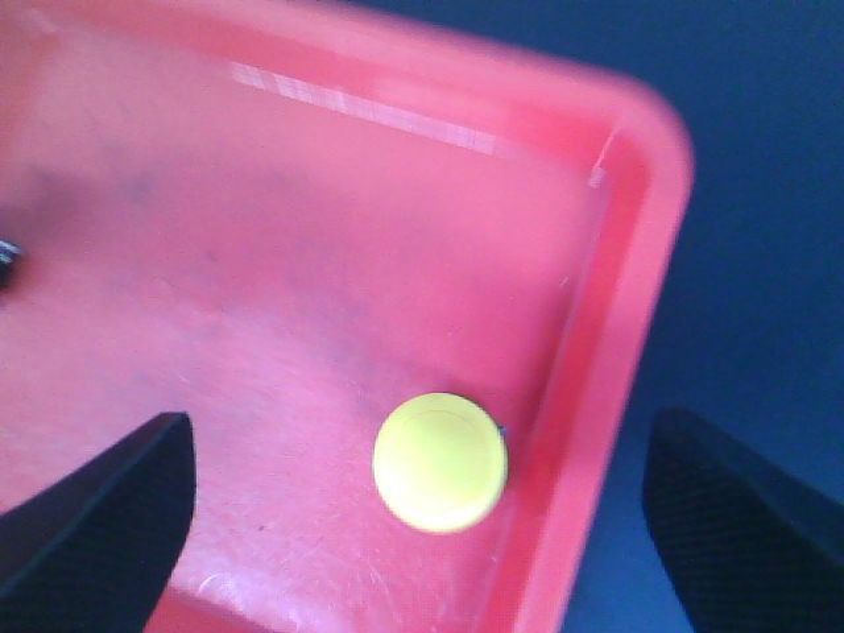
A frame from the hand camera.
Work out how far left or right the yellow button switch @ (441, 454) is from the claw.
Probably 0.7 centimetres right.

Tell me whether the jaws would still fall short of the yellow button switch @ (441, 454) once pushed 4 centimetres along their axis. Return a boolean.
true

